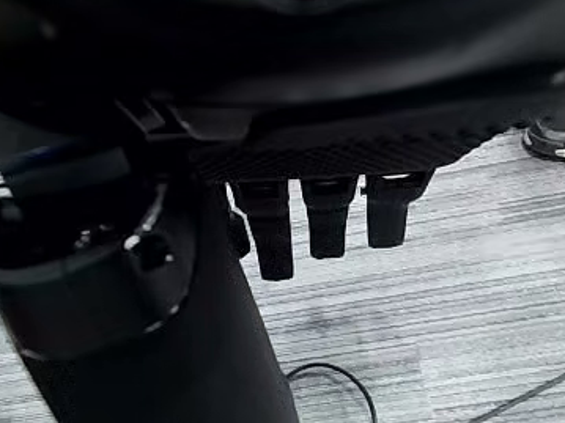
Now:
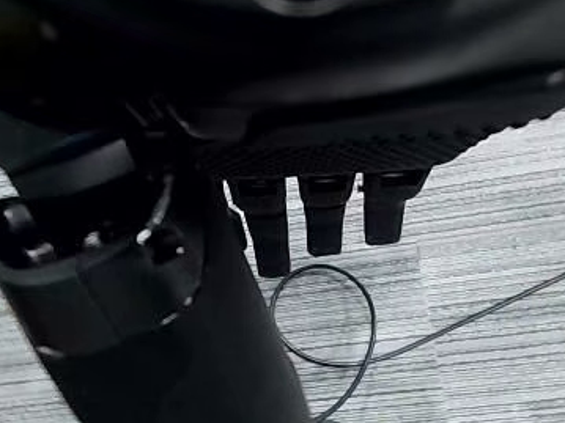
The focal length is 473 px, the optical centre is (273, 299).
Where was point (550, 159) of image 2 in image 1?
[537, 262]
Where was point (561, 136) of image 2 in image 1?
[545, 240]
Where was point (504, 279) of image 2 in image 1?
[506, 379]
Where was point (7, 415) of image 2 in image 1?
out of view
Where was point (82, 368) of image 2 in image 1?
on the gripper
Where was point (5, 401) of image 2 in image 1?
out of view
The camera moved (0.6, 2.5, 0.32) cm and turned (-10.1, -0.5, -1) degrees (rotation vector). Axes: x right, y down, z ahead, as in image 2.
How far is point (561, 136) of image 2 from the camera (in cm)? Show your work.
In image 1: (545, 240)
Lens distortion: small
Without the rotation = (545, 240) rotated by (10.1, 0.5, 1) degrees = (563, 157)
Disparity in y = 157 − 136 = 21 px
Pixels from centre = 157 − 299 = -142 px
Depth = (focal length × move down − pixels from centre × move ahead) / disparity = (473 × 2.5 − (-142) × 0.32) / 21 = (1182.5 − (-45.44)) / 21 = 1227.94 / 21 = 58.5 cm
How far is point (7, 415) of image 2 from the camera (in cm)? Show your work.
In image 1: out of view, so can't triangulate
Depth by eye ≈ 62.4 cm
